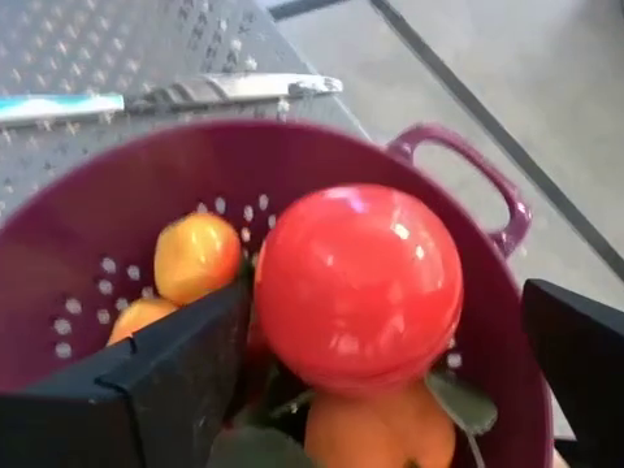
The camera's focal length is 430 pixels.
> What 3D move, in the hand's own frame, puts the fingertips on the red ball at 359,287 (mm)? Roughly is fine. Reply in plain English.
10 mm to the left, 11 mm up and 12 mm back in the hand's frame.
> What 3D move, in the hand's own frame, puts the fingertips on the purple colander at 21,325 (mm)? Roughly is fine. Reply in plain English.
99 mm to the left, 7 mm down and 0 mm back in the hand's frame.
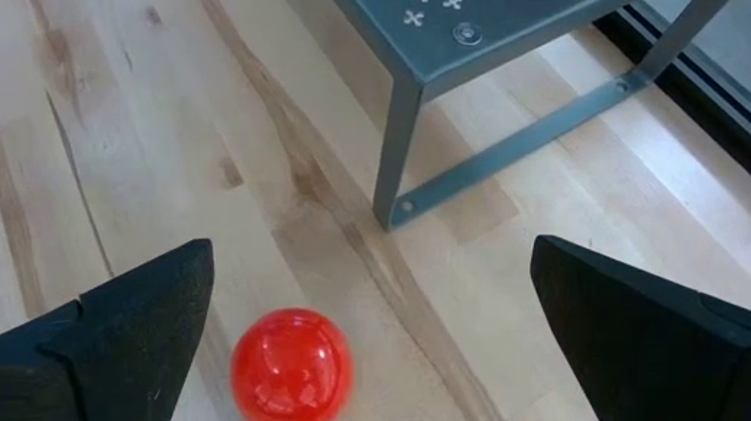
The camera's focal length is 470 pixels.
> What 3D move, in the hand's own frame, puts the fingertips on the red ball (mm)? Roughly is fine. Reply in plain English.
30 mm to the left, 85 mm down and 58 mm forward in the hand's frame.
